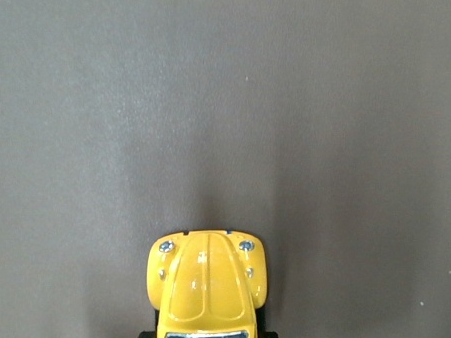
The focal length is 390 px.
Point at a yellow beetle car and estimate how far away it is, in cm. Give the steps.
Location: (205, 274)
Edge pixels: (157, 336), (257, 336)
Apparent span = 257 - 157 = 100 px
True span ≈ 3.6 cm
Distance = focal length · true span / apparent span = 390 · 3.6 / 100 = 14.0 cm
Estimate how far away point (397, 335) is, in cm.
17.0
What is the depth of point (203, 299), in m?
0.14
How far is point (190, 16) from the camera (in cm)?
15.8
